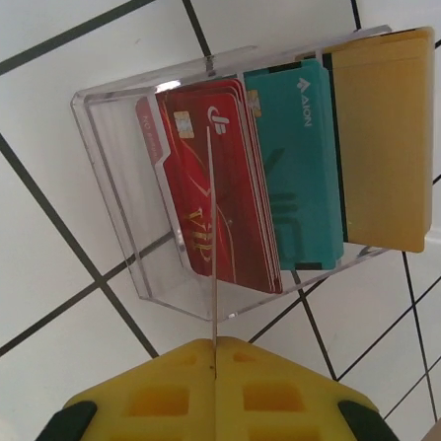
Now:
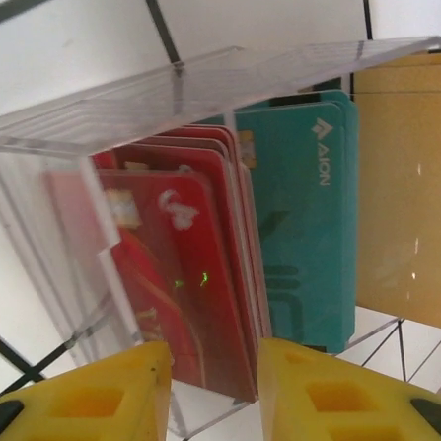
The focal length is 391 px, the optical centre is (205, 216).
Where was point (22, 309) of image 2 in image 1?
[97, 227]
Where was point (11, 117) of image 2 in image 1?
[100, 88]
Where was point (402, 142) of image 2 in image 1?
[368, 101]
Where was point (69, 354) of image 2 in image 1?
[128, 270]
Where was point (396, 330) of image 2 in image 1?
[412, 312]
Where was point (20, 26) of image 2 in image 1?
[109, 30]
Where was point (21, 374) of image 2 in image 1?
[92, 281]
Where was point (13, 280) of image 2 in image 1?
[93, 204]
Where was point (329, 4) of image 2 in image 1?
[325, 16]
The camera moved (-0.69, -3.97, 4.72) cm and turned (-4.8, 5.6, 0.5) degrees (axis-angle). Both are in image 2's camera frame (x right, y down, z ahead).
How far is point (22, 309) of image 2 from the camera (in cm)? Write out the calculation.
Match in image 1: (97, 227)
Lens distortion: small
With the camera's turn undone = (97, 227) rotated by (4.8, -5.6, -0.5) degrees = (54, 195)
Shift in y = 195 - 309 = -114 px
Pixels from centre = 195 - 216 = -21 px
Depth = (focal length * move down - pixels from centre * move ahead) / shift = (391 * (-3.97) - (-21) * 4.72) / (-114) = (-1552.27 - (-99.12)) / (-114) = -1453.15 / (-114) = 12.7 cm
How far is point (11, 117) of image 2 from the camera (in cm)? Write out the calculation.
Match in image 1: (100, 88)
Lens distortion: small
With the camera's turn undone = (100, 88) rotated by (4.8, -5.6, -0.5) degrees = (52, 47)
Shift in y = 47 - 117 = -70 px
Pixels from centre = 47 - 216 = -169 px
Depth = (focal length * move down - pixels from centre * move ahead) / shift = (391 * (-3.97) - (-169) * 4.72) / (-70) = (-1552.27 - (-797.68)) / (-70) = -754.59 / (-70) = 10.8 cm
